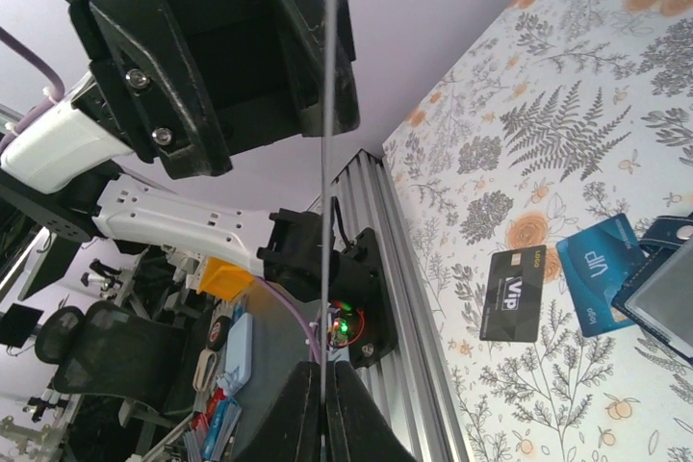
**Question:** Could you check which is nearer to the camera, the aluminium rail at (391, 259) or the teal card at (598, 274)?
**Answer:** Looking at the aluminium rail at (391, 259) and the teal card at (598, 274), the camera sits closer to the teal card.

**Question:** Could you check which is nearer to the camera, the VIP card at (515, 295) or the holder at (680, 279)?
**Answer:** Looking at the VIP card at (515, 295) and the holder at (680, 279), the camera sits closer to the holder.

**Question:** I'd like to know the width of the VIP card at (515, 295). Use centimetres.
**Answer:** Edge to edge, the VIP card at (515, 295) spans 4.9 cm.

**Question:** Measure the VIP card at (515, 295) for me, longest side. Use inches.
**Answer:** The estimated length of the VIP card at (515, 295) is 3.3 in.

